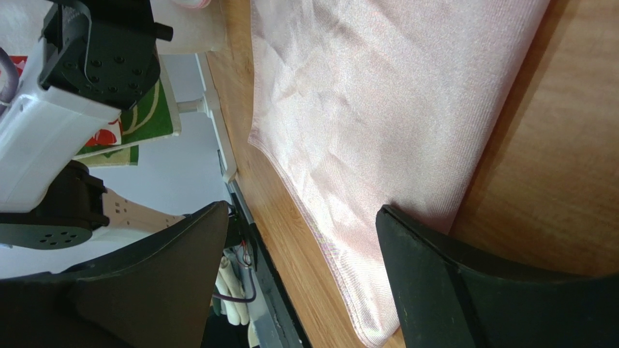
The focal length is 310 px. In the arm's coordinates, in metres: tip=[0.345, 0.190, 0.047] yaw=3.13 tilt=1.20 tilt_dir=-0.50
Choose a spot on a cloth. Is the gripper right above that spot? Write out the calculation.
Cloth: at (377, 109)
Spot straight below the gripper: (370, 193)
Offset right in the image ≈ 0.001 m
Offset up in the image ≈ 0.045 m
Image right, in the arm's axes = (cos(yaw), sin(yaw)) = (cos(3.13), sin(3.13)) = (-1.000, 0.012)
Image up, in the arm's axes = (-sin(yaw), cos(yaw)) = (-0.012, -1.000)
Move = offset right * image right + offset up * image up = 0.001 * (-1.000, 0.012) + 0.045 * (-0.012, -1.000) = (-0.002, -0.045) m
New position = tip + move = (0.345, 0.190) + (-0.002, -0.045) = (0.343, 0.145) m
Length of the move = sqrt((-0.002)^2 + (-0.045)^2) = 0.045 m
Lined up (within 0.02 m)? 0.045 >= 0.02, so no
